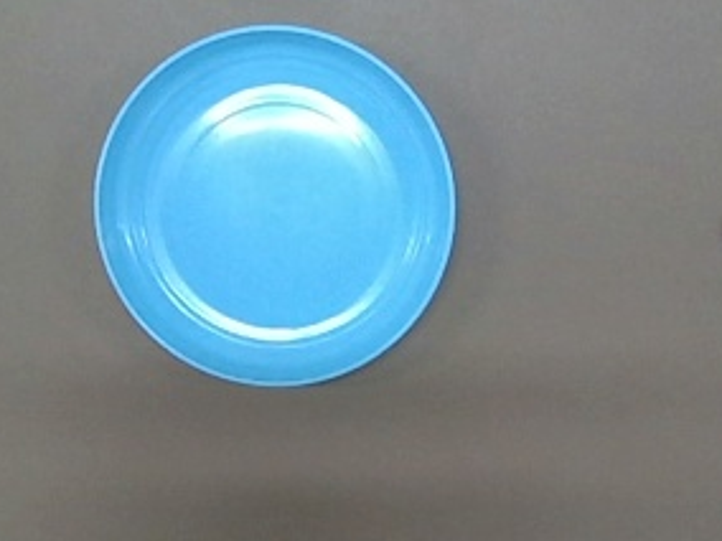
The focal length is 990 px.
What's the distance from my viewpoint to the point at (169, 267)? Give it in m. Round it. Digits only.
0.55
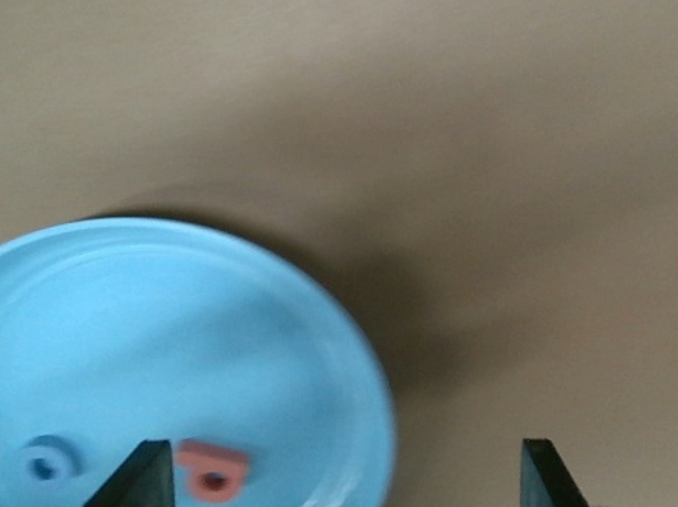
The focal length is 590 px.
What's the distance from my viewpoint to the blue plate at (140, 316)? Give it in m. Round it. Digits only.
0.25
